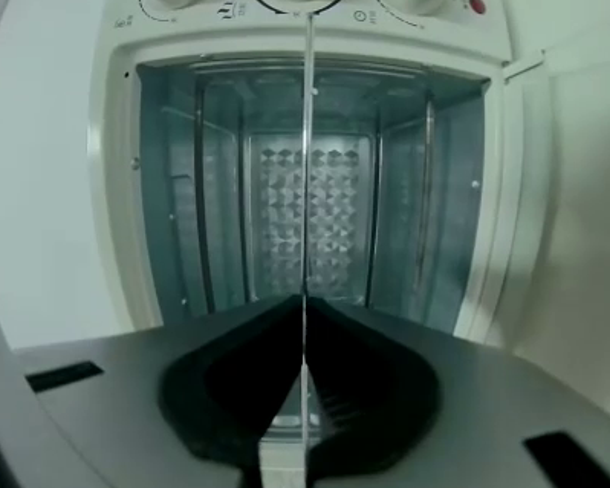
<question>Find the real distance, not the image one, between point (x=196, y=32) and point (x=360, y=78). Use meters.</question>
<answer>Straight line: 0.098 m.</answer>
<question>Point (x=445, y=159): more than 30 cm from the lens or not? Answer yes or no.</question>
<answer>no</answer>
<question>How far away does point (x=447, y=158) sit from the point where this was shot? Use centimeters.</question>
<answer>Its depth is about 15.4 cm.</answer>
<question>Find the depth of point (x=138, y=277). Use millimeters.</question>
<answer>It's roughly 125 mm from the lens.</answer>
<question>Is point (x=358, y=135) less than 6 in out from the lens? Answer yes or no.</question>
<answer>no</answer>
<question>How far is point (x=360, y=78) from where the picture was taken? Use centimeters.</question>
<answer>11.6 cm or so.</answer>
